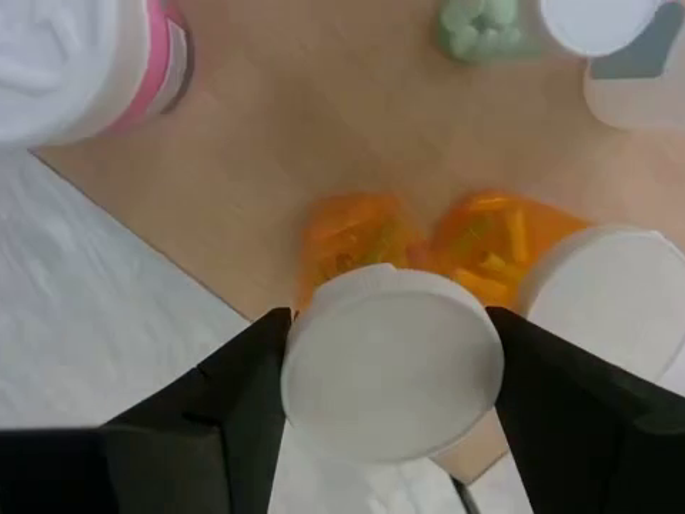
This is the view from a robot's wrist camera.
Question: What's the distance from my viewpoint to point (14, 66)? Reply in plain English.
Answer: In this image, the depth of point (14, 66) is roughly 6 cm.

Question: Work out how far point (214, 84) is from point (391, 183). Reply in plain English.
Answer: The distance separating point (214, 84) and point (391, 183) is roughly 6 cm.

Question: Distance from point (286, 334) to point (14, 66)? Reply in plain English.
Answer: Taking depth into account, point (14, 66) and point (286, 334) are 6 cm apart.

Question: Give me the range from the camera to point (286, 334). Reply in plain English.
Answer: The z-distance from the camera to point (286, 334) is 9 cm.

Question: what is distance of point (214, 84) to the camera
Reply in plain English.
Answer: The camera sees point (214, 84) at a depth of 14 cm.

